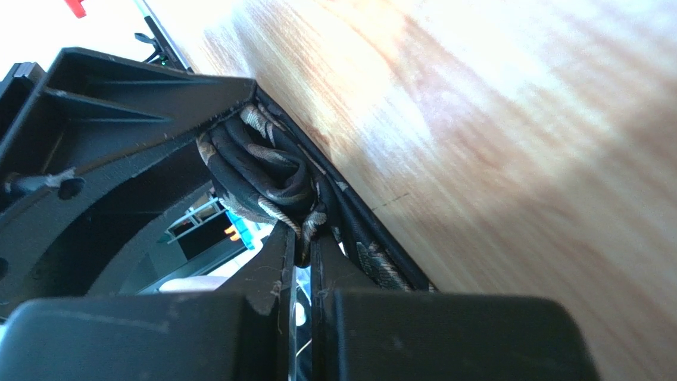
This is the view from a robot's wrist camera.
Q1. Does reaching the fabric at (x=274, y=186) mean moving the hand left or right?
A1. left

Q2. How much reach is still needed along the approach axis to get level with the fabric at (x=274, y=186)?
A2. 0.7 centimetres

